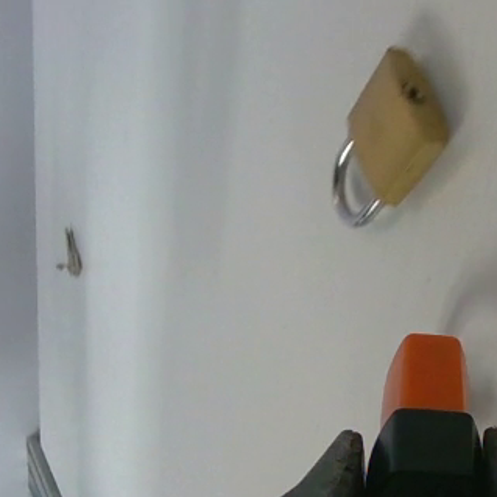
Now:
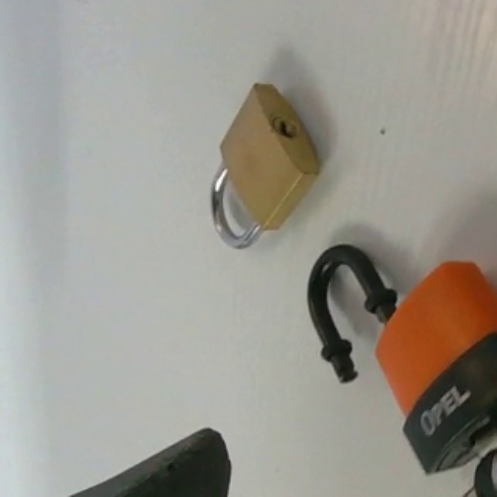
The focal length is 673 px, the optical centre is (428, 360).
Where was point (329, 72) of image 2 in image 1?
[469, 33]
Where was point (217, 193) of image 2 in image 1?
[339, 169]
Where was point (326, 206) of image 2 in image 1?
[451, 177]
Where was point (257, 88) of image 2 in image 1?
[391, 52]
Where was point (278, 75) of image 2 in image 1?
[415, 36]
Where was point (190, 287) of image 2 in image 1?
[305, 269]
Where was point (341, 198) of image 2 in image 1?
[469, 168]
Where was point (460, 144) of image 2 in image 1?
out of view
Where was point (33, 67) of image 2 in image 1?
[190, 53]
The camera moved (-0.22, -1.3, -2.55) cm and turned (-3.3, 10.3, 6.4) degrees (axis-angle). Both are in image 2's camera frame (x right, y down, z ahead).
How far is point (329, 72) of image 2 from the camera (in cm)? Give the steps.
In image 1: (469, 33)
Lens distortion: small
Corrected for the turn = (469, 33) rotated by (3.3, -10.3, -6.4) degrees = (307, -16)
Parallax in y = -16 − 72 = -88 px
Pixels from centre = -16 − 360 = -376 px
Depth = (focal length × move down − pixels from centre × move ahead) ÷ parallax = (673 × (-1.3) − (-376) × (-2.55)) ÷ (-88) = (-874.9 − 958.8) ÷ (-88) = -1833.7 ÷ (-88) = 20.8 cm
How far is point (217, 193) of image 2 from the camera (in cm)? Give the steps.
In image 1: (339, 169)
Lens distortion: small
Corrected for the turn = (339, 169) rotated by (3.3, -10.3, -6.4) degrees = (184, 136)
Parallax in y = 136 − 193 = -57 px
Pixels from centre = 136 − 360 = -224 px
Depth = (focal length × move down − pixels from centre × move ahead) ÷ parallax = (673 × (-1.3) − (-224) × (-2.55)) ÷ (-57) = (-874.9 − 571.2) ÷ (-57) = -1446.1 ÷ (-57) = 25.4 cm
